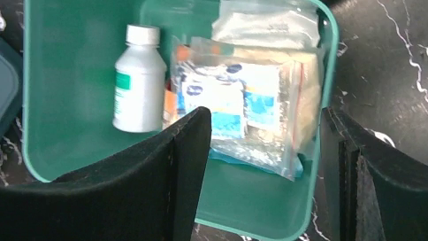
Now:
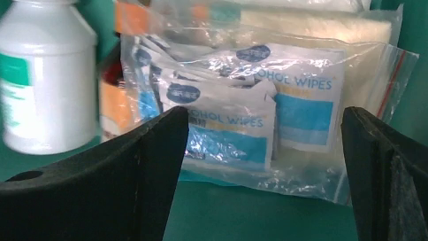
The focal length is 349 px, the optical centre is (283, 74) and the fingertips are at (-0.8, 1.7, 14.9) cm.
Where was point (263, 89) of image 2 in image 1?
[236, 86]
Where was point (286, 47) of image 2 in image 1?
[251, 64]
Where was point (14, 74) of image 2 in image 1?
[122, 83]
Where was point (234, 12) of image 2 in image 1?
[231, 49]
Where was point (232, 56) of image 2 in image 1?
[223, 70]
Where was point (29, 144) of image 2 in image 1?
[124, 125]
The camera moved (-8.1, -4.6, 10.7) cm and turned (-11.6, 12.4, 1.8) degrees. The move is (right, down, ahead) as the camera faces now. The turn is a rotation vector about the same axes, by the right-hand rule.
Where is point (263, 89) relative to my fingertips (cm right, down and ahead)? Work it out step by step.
In image 1: (236, 86)
Lens distortion: small
With the camera's turn undone = (236, 86) rotated by (11.6, -12.4, -1.8) degrees = (153, 16)
Shift in x = 153 − 263 = -110 px
Pixels from centre = 153 − 283 = -130 px
Depth = (focal length × move right − pixels from centre × move ahead) / shift = (349 × (-8.1) − (-130) × 10.7) / (-110) = (-2826.9 − (-1391)) / (-110) = -1435.9 / (-110) = 13.1 cm
Right of the camera = (x − centre x) × depth / focal length = (263 − 283) × 13.1 / 349 = -0.8 cm
Down from the camera = (y − centre y) × depth / focal length = (89 − 74) × 13.1 / 349 = 0.6 cm
Offset = (right, down, depth) − fingertips = (-0.8, 0.6, 13.1) − (-0.8, 1.7, 14.9) = (0.0, -1.1, -1.8) cm
Between the fingers? no
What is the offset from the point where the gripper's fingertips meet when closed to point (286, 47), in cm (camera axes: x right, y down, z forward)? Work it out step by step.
In image 1: (251, 64)
Lens distortion: small
With the camera's turn undone = (251, 64) rotated by (11.6, -12.4, -1.8) degrees = (168, -8)
Shift in x = 168 − 286 = -118 px
Pixels from centre = 168 − 283 = -115 px
Depth = (focal length × move right − pixels from centre × move ahead) / shift = (349 × (-8.1) − (-115) × 10.7) / (-118) = (-2826.9 − (-1230.5)) / (-118) = -1596.4 / (-118) = 13.5 cm
Right of the camera = (x − centre x) × depth / focal length = (286 − 283) × 13.5 / 349 = 0.1 cm
Down from the camera = (y − centre y) × depth / focal length = (47 − 74) × 13.5 / 349 = -1.0 cm
Offset = (right, down, depth) − fingertips = (0.1, -1.0, 13.5) − (-0.8, 1.7, 14.9) = (0.9, -2.7, -1.4) cm
Between the fingers? no
